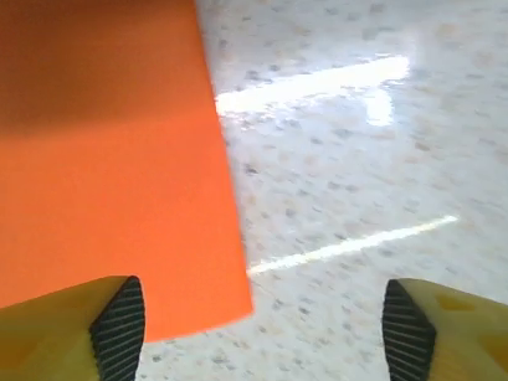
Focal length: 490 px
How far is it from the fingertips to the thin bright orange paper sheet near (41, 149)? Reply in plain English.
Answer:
Distance from the fingertips to the thin bright orange paper sheet: 2.8 in.
